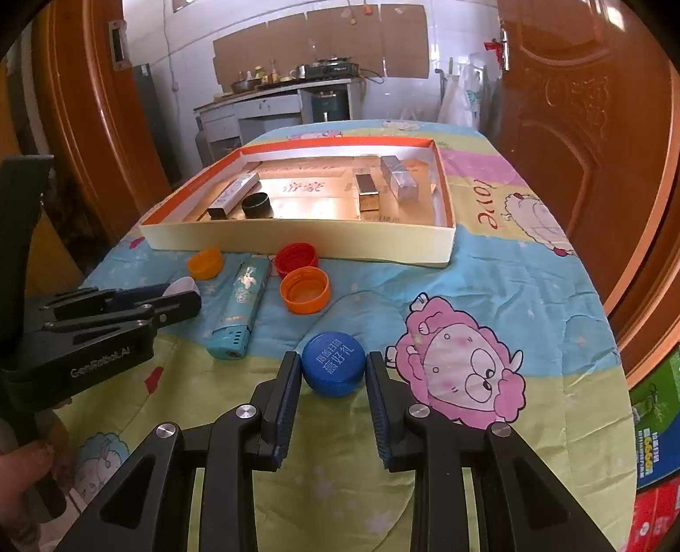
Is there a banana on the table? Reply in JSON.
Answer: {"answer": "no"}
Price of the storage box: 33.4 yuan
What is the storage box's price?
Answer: The storage box costs 33.4 yuan.
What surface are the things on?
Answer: A table with a cartoon-print cloth
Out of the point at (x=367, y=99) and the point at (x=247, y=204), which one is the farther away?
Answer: point at (x=367, y=99)
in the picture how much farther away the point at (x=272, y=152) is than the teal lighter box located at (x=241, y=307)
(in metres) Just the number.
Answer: 0.220
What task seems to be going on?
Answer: Grippers seem to be picking up small items from the table, perhaps to put them in the open box.
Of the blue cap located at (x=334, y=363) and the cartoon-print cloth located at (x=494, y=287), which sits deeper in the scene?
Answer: cartoon-print cloth
